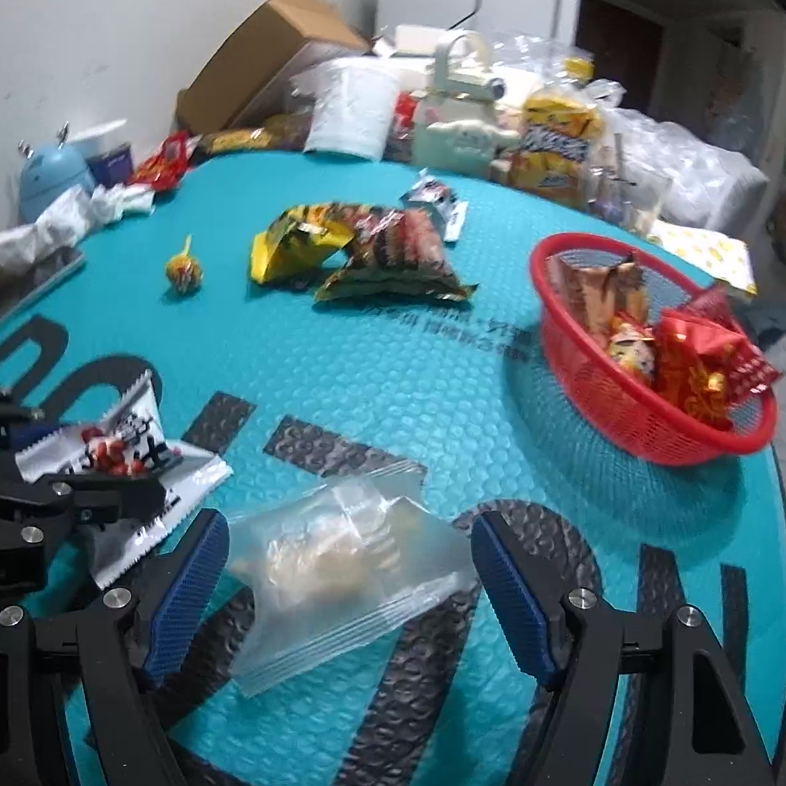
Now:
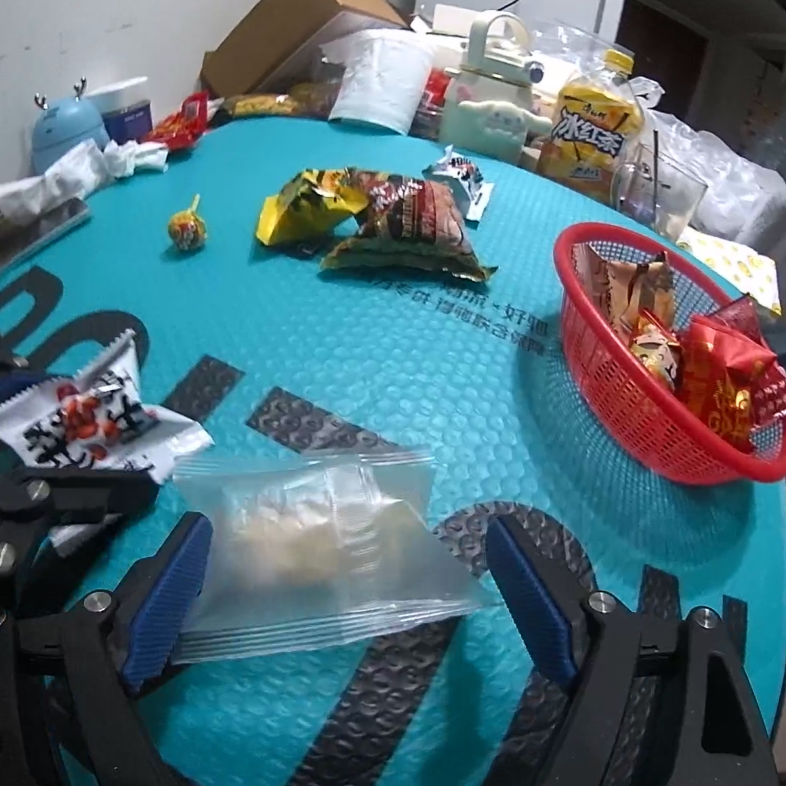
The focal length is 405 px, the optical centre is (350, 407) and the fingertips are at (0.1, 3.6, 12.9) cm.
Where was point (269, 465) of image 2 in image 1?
[288, 486]
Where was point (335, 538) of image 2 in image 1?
[356, 542]
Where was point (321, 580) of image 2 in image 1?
[348, 583]
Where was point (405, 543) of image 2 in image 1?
[420, 544]
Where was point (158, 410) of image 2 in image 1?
[181, 447]
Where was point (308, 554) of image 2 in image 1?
[333, 561]
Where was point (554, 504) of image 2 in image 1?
[549, 498]
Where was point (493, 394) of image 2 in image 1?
[485, 403]
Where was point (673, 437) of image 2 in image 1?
[653, 425]
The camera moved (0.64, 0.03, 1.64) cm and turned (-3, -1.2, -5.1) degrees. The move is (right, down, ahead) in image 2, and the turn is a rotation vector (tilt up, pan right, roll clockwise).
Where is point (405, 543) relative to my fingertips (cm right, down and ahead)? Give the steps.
Same point in image 1: (420, 544)
Lens distortion: too large to triangulate
Depth by eye ≈ 12.9 cm
Right of the camera ≈ 1.8 cm
Down from the camera ≈ 4.5 cm
From the fingertips = (right, down, depth) − fingertips = (1.8, 4.5, 12.9) − (0.1, 3.6, 12.9) = (1.7, 0.9, 0.0) cm
Between the fingers? yes
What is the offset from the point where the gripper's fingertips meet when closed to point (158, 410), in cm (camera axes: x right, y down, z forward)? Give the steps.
Same point in image 1: (181, 447)
Lens distortion: too large to triangulate
Depth by eye ≈ 14.6 cm
Right of the camera ≈ -7.5 cm
Down from the camera ≈ 0.1 cm
From the fingertips = (right, down, depth) − fingertips = (-7.5, 0.1, 14.6) − (0.1, 3.6, 12.9) = (-7.6, -3.5, 1.7) cm
Between the fingers? no
